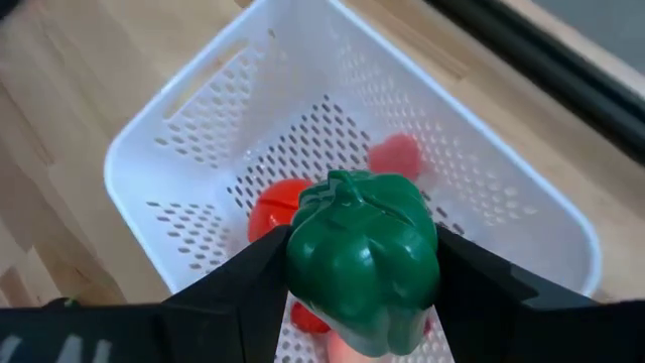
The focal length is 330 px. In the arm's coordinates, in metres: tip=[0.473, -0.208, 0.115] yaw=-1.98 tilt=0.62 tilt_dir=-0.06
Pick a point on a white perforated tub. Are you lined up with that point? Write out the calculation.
White perforated tub: at (202, 136)
Going straight down, the gripper lands at: (361, 237)
Error right in the picture ≈ -0.108 m
Error up in the picture ≈ 0.066 m
Picture right, in the arm's axes = (cos(yaw), sin(yaw)) = (cos(-1.98), sin(-1.98)) = (-0.398, -0.917)
Picture up, in the arm's axes = (-sin(yaw), cos(yaw)) = (0.917, -0.398)
Move = error right * picture right + error up * picture up = -0.108 * (-0.398, -0.917) + 0.066 * (0.917, -0.398) = (0.104, 0.073) m
Goal = tip + move = (0.473, -0.208) + (0.104, 0.073) = (0.577, -0.135) m
Distance to move = sqrt(0.104^2 + 0.073^2) = 0.127 m
Lined up (within 0.02 m)? 0.127 >= 0.02, so no
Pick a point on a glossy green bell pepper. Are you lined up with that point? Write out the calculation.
Glossy green bell pepper: at (363, 257)
Going straight down, the gripper lands at: (361, 237)
Error right in the picture ≈ 0.005 m
Error up in the picture ≈ -0.007 m
Picture right, in the arm's axes = (cos(yaw), sin(yaw)) = (cos(-1.98), sin(-1.98)) = (-0.398, -0.917)
Picture up, in the arm's axes = (-sin(yaw), cos(yaw)) = (0.917, -0.398)
Move = error right * picture right + error up * picture up = 0.005 * (-0.398, -0.917) + (-0.007) * (0.917, -0.398) = (-0.008, -0.002) m
Goal = tip + move = (0.473, -0.208) + (-0.008, -0.002) = (0.465, -0.210) m
Distance to move = sqrt((-0.008)^2 + (-0.002)^2) = 0.008 m
Lined up (within 0.02 m)? 0.008 < 0.02, so yes
